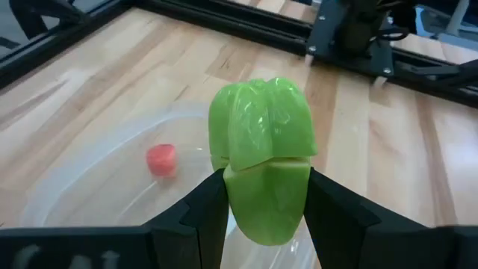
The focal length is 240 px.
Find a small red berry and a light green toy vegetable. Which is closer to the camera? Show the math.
Small red berry: pixel (161, 160), depth ≈ 20.5 cm
Light green toy vegetable: pixel (261, 149), depth ≈ 9.1 cm
Comparison: 9.1 < 20.5
Closer to the camera: light green toy vegetable
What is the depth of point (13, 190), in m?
0.201
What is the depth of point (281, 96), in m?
0.096
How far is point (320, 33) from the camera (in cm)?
38.8
